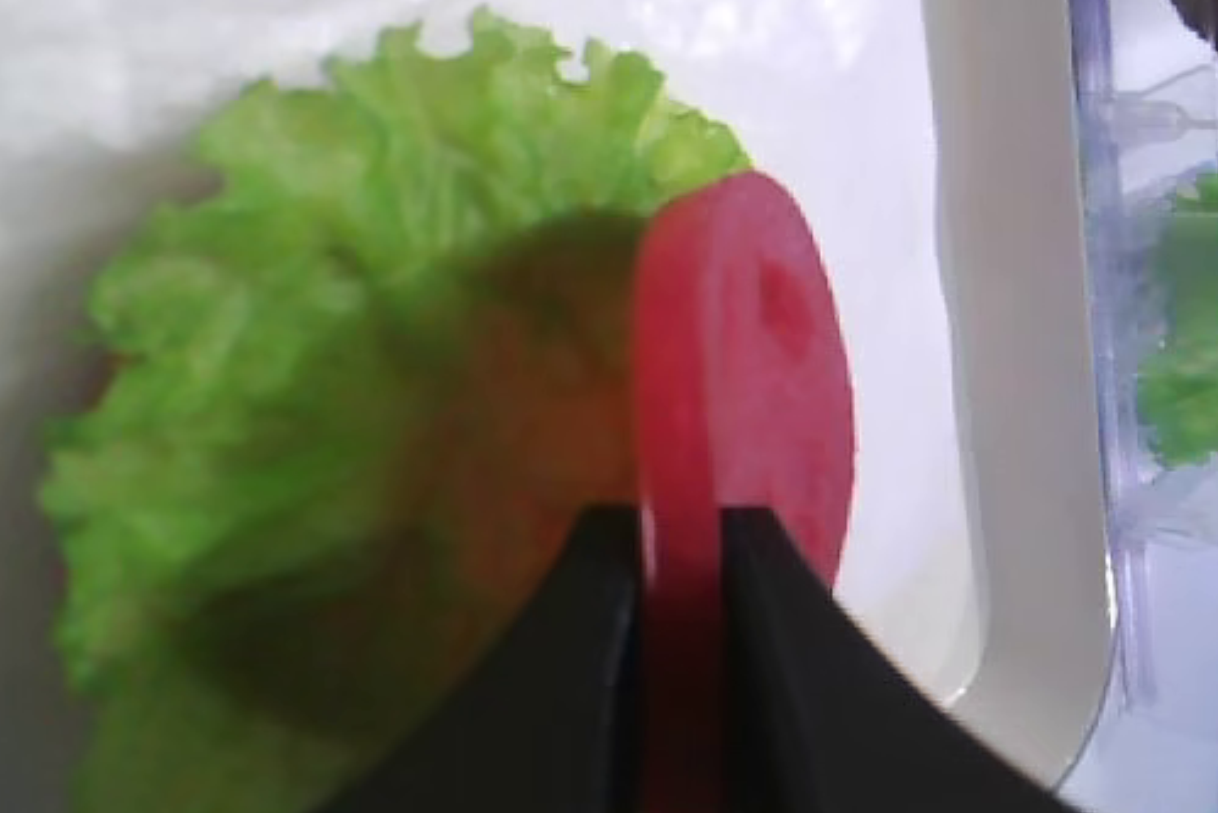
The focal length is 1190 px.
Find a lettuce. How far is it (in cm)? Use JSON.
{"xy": [352, 433], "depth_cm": 12.8}
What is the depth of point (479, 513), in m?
0.14
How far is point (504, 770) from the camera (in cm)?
7.1
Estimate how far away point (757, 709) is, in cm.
8.6
